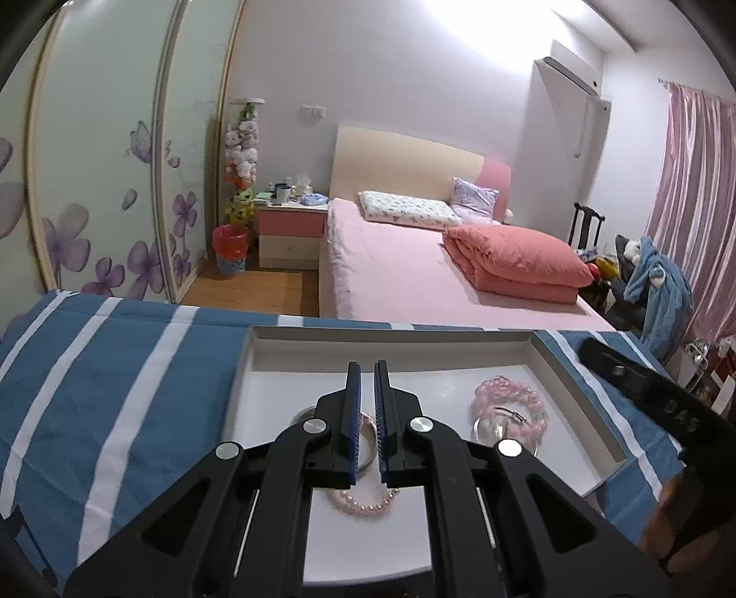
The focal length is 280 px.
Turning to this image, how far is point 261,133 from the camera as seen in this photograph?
5.280ft

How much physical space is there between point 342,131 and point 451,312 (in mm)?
1446

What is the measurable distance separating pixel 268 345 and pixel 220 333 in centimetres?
6.6

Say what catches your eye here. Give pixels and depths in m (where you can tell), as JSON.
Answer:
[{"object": "clear ring-shaped bangle", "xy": [487, 430]}, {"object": "thin silvery metal bangle", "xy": [368, 453]}, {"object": "shallow white tray", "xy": [575, 386], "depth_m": 0.221}]

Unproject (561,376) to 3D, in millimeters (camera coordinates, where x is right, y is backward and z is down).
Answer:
(207, -242, 83)

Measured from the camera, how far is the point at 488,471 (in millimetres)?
61

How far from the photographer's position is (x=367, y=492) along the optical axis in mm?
153

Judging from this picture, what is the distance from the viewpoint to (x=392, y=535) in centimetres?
12.7

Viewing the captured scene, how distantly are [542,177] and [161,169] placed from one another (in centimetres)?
274.9

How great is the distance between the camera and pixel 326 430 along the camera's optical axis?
75 millimetres

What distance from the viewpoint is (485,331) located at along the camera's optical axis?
11.12 inches

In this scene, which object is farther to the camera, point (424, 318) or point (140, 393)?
point (424, 318)

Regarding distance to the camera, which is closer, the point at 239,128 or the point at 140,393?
the point at 140,393

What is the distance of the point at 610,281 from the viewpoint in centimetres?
153.9

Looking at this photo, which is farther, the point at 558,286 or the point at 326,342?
the point at 558,286

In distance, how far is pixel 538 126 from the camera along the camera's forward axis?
1.758m

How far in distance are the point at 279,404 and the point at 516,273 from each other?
1075 millimetres

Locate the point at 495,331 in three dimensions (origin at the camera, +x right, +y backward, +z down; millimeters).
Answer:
(139, -285, 36)
